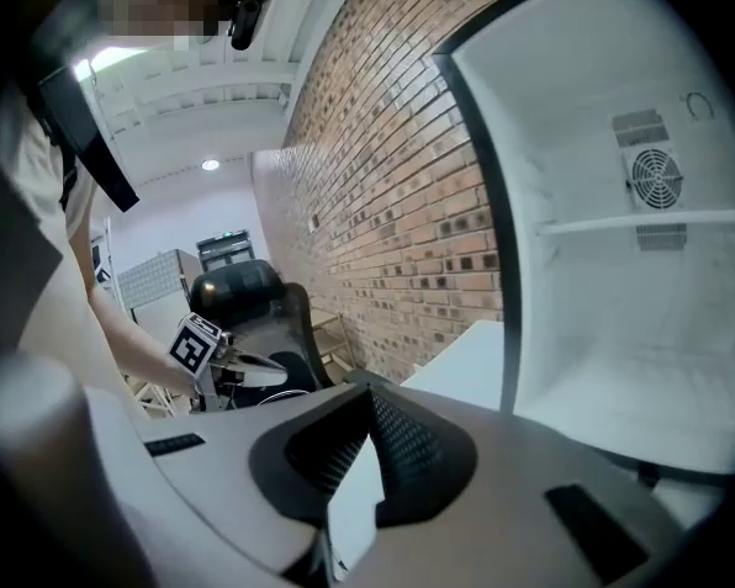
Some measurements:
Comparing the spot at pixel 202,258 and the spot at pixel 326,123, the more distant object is the spot at pixel 202,258.
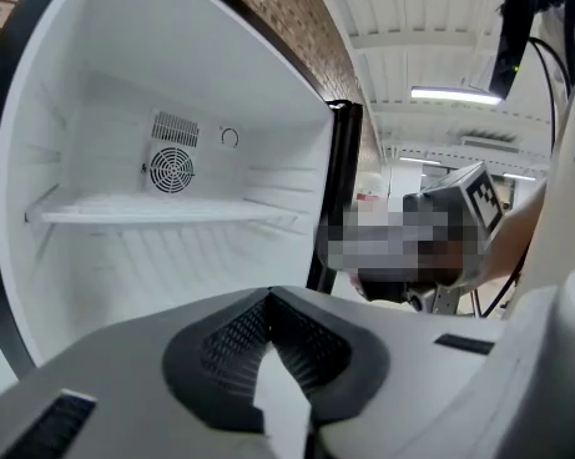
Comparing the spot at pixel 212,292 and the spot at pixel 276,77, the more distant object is the spot at pixel 212,292.
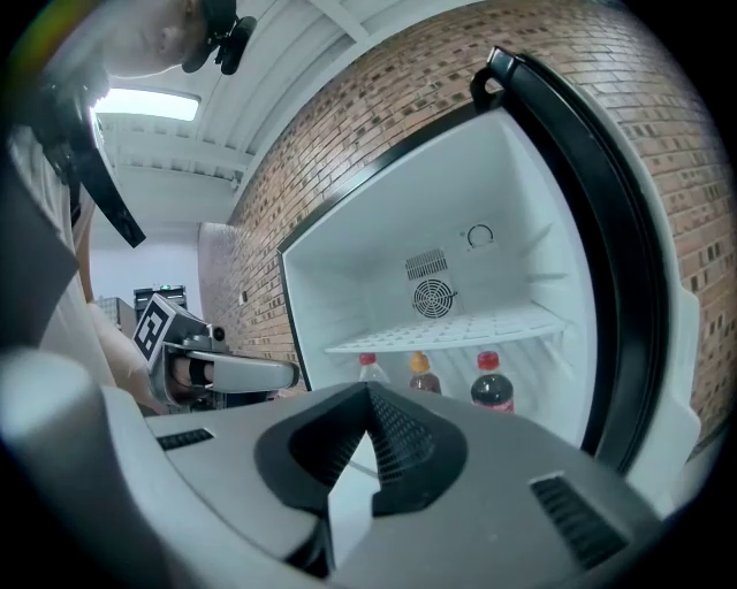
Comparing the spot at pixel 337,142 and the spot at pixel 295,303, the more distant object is the spot at pixel 337,142.
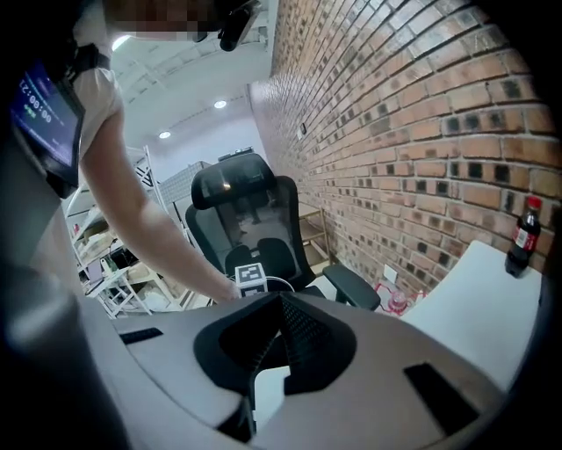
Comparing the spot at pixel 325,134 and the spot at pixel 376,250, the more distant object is the spot at pixel 325,134.
